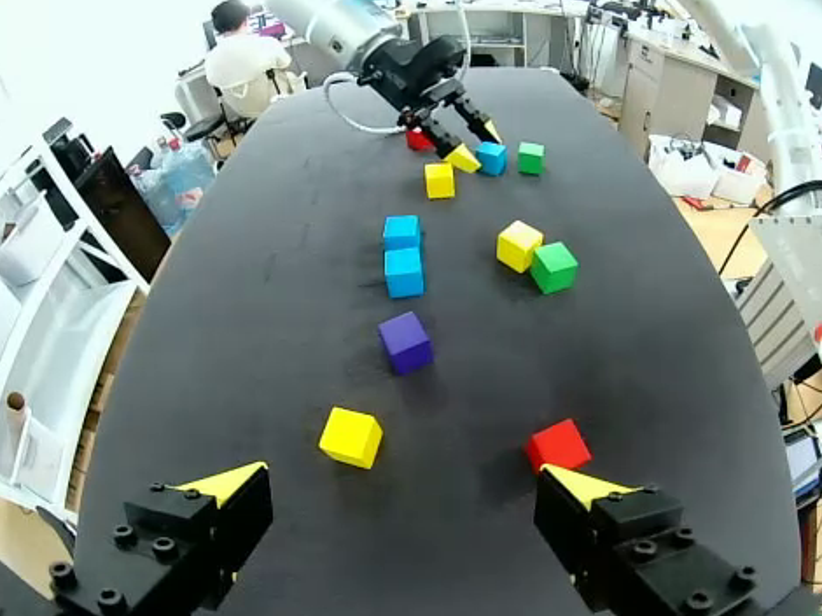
Measured across, the purple cube at (406,340) comes to 3.0 centimeters.
The yellow cube at (352,436) sits 23.0 centimeters from the camera.
The purple cube at (406,340) has a depth from the camera of 26.6 centimeters.
